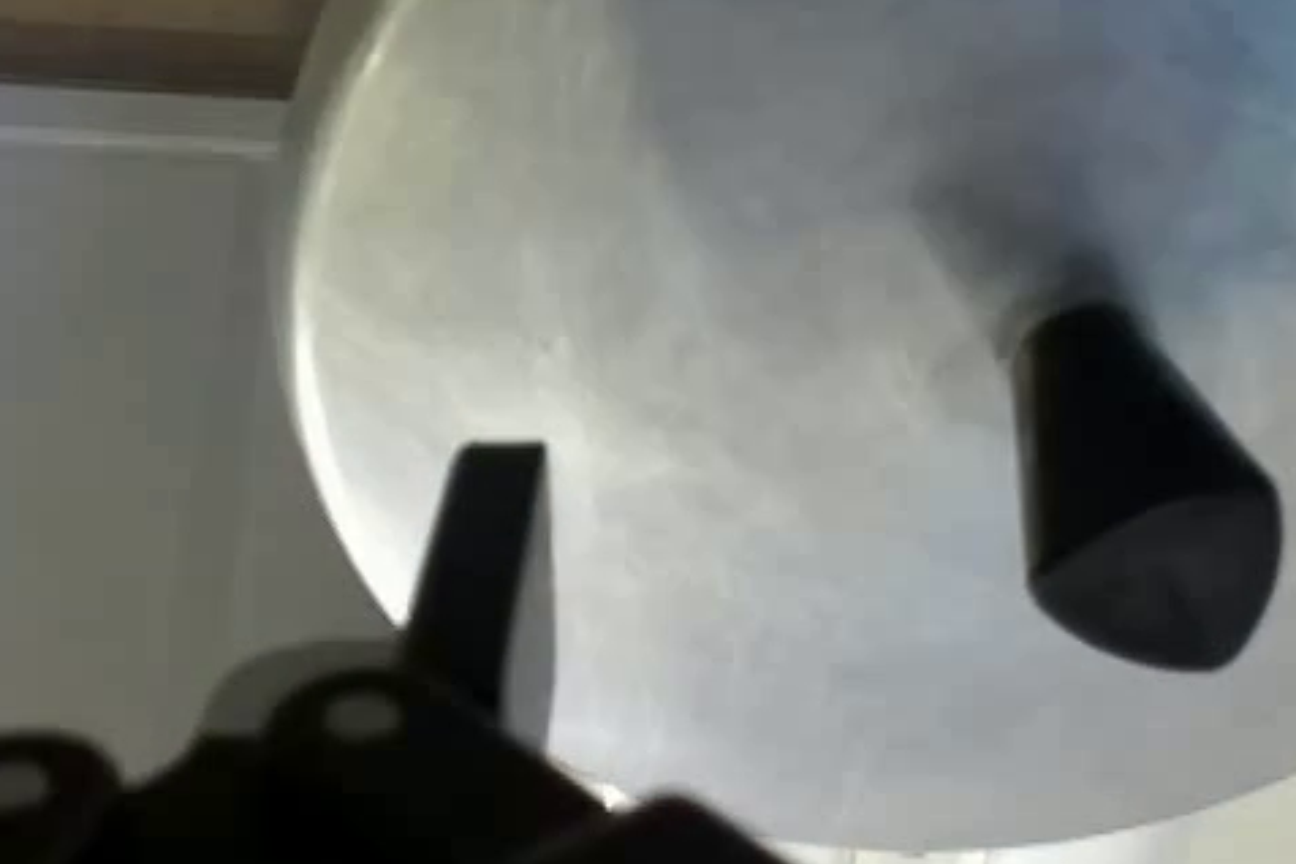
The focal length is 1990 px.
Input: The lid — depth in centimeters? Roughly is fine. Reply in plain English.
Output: Measured from the camera, the lid is 17 cm away.
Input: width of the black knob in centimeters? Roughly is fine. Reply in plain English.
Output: The black knob measures 2 cm across.
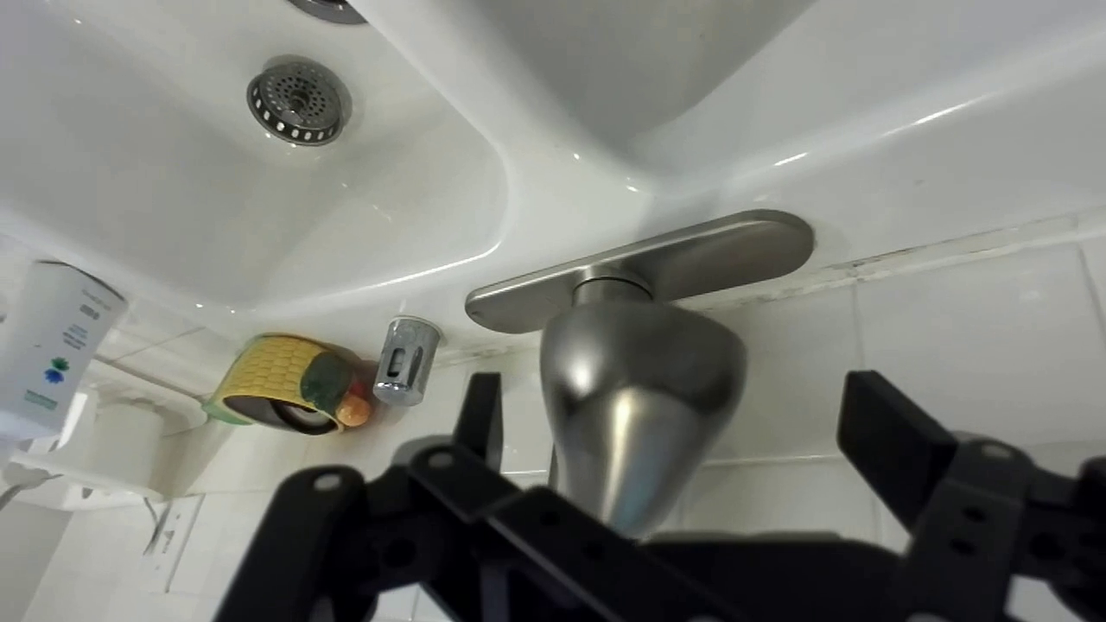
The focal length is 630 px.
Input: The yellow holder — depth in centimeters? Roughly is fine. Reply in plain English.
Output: Measured from the camera, the yellow holder is 56 cm away.
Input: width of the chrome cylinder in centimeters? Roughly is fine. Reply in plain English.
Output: The chrome cylinder measures 4 cm across.
